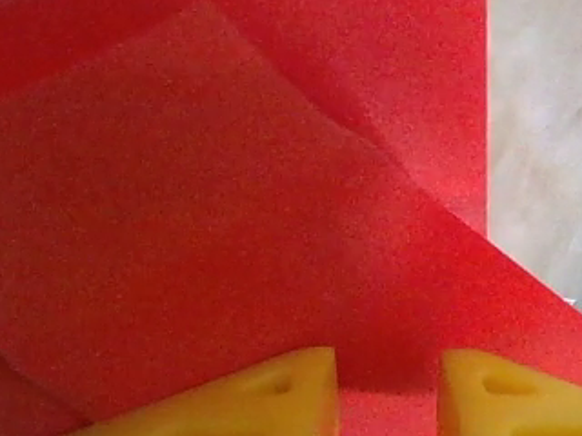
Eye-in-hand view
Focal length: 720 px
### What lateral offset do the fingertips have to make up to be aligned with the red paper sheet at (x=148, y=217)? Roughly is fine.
That's 2 centimetres to the left.

